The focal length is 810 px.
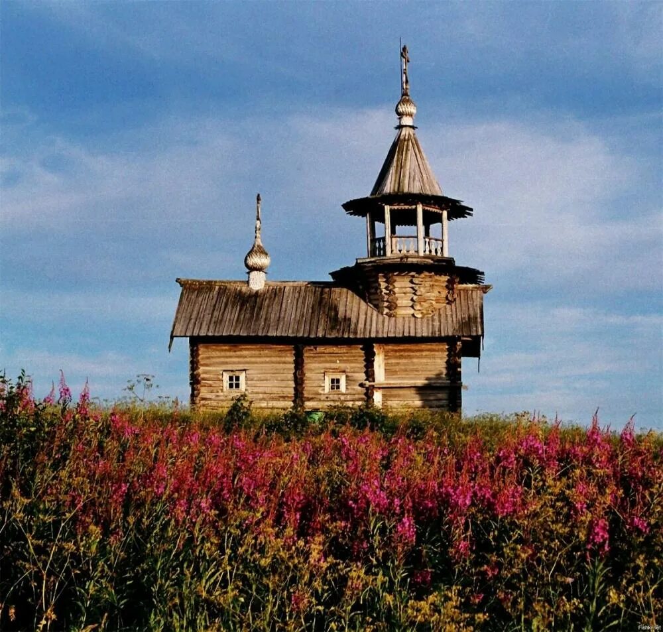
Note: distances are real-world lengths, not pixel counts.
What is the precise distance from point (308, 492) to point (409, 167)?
23.3m

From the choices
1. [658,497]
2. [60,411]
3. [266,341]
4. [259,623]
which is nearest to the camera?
[259,623]

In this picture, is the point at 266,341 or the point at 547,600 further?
the point at 266,341

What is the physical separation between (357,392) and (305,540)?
20.8m

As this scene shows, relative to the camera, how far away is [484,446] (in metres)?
11.8

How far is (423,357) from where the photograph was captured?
91.9 feet

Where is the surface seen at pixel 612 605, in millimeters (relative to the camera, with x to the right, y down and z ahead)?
(2319, 2393, 6695)

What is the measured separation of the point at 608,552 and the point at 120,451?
5696mm

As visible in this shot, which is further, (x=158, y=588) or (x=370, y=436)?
(x=370, y=436)

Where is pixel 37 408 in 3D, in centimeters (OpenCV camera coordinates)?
(-365, 114, 1005)

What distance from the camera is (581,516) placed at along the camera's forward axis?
6797 mm

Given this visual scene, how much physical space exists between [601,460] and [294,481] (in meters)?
3.27

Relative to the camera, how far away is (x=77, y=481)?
7.62m

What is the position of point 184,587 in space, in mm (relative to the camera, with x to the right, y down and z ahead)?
(-1177, 2178, 6496)

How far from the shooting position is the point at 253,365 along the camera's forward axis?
28.5m

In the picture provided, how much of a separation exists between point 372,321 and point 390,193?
4694mm

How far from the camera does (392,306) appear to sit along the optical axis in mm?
28578

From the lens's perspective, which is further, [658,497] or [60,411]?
[60,411]

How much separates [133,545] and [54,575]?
2.69ft

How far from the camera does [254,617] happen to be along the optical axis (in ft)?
21.6

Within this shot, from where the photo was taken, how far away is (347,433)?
1177 centimetres

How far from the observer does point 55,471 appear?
875 cm

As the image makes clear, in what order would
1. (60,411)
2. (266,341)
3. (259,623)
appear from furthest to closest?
(266,341) → (60,411) → (259,623)
